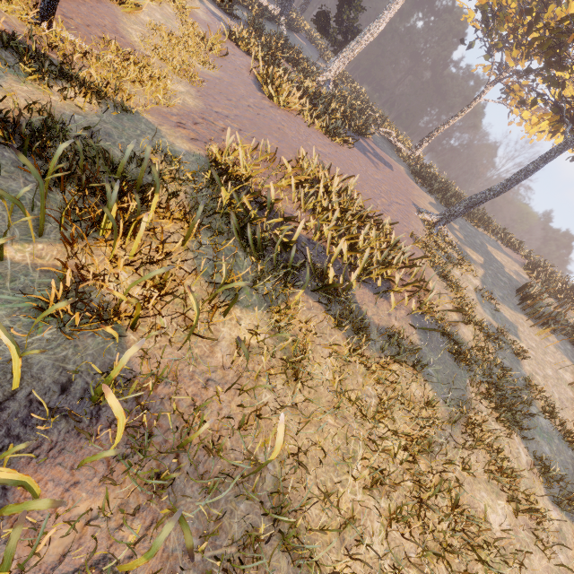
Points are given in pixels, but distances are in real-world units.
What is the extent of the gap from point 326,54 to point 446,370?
4410 centimetres

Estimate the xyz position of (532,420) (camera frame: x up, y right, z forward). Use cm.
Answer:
(-372, 684, 801)

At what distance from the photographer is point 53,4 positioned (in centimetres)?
644

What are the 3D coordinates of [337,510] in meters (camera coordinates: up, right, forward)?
(-2.79, 0.63, 3.58)

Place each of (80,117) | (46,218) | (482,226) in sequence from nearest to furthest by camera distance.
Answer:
(46,218)
(80,117)
(482,226)

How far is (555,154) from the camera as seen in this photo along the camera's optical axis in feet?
45.5

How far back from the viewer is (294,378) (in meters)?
4.35

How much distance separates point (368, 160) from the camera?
18.5 metres

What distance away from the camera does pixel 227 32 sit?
52.2ft

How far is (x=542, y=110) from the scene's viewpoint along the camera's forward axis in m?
23.1

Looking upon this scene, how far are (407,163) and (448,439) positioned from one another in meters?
26.0

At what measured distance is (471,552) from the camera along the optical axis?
4.16 metres

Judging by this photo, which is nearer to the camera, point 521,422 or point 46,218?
point 46,218

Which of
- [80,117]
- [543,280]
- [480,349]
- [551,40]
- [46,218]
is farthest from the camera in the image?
[543,280]

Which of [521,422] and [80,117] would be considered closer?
[80,117]

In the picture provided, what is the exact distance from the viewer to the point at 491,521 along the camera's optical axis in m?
4.90

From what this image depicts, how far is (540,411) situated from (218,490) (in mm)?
10173

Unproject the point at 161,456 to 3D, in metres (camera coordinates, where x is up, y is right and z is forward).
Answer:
(-1.72, -1.26, 2.90)

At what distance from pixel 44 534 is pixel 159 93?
31.0 ft

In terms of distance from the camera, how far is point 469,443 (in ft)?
19.5

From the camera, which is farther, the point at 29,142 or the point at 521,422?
the point at 521,422

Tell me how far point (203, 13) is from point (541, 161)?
19973 mm

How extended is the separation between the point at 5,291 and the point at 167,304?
5.33ft
